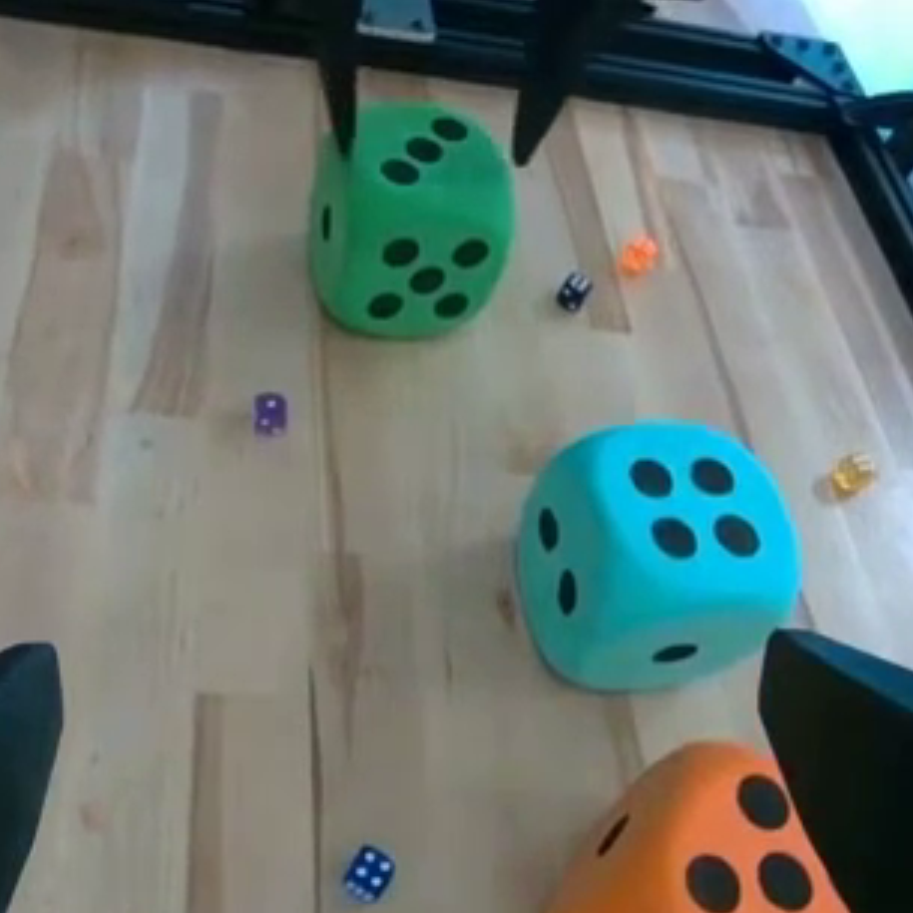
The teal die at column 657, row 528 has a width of 10.3 centimeters.
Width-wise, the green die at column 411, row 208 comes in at 9.5 centimeters.
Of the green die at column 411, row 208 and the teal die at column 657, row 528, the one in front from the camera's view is the teal die.
